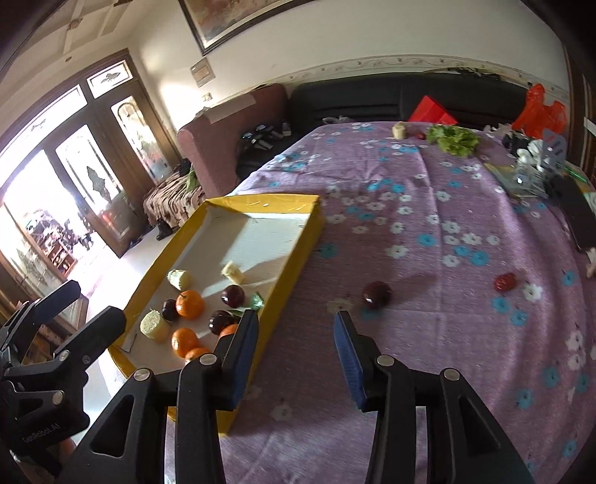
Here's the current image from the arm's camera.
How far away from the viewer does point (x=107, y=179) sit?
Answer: 209.3 cm.
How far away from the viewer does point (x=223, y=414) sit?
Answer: 16.2 cm.
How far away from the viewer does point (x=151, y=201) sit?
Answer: 209.1 cm.
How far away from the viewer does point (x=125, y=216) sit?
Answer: 244.9 cm.
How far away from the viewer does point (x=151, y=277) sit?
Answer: 31.7 cm.
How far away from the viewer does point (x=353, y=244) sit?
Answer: 28.5 cm.
